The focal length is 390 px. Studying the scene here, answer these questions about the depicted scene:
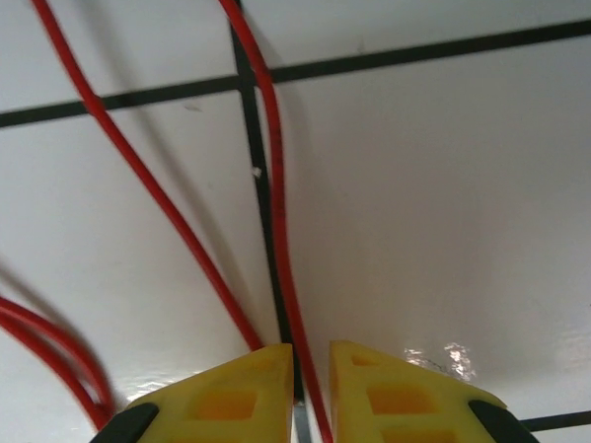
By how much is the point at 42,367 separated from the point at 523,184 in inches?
5.27

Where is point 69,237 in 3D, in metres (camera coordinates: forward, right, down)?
(0.100, -0.058, 0.004)

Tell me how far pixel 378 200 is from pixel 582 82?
0.057 metres

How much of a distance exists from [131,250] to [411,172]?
74 mm

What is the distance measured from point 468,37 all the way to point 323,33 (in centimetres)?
3.5

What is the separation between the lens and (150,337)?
0.103 meters

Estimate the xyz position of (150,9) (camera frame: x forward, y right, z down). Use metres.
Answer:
(0.093, -0.035, -0.051)

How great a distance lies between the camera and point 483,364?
4.01 inches

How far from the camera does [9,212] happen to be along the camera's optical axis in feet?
0.327

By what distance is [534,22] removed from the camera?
0.091 metres

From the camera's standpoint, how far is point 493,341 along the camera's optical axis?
10.1 cm

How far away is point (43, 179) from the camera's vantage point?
0.322 ft

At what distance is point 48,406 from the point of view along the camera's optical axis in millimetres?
106

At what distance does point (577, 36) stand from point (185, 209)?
10.4cm

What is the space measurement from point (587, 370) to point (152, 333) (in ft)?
0.379

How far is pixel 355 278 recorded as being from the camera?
3.93 inches

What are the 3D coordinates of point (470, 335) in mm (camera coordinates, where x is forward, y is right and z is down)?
(101, 46, 30)

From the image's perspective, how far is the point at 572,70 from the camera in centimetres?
9.2
